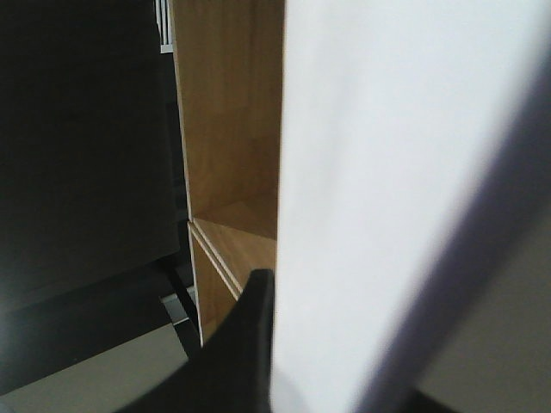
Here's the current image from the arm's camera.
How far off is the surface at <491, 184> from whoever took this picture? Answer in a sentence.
It's 6.0 cm away.

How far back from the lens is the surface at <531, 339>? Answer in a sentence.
Its depth is about 20.8 cm.

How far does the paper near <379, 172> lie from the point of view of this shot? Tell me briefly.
About 6.0 cm from the camera.

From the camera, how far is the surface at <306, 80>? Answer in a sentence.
I'd estimate 7.3 cm.

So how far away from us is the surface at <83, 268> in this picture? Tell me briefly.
Approximately 129.2 cm.

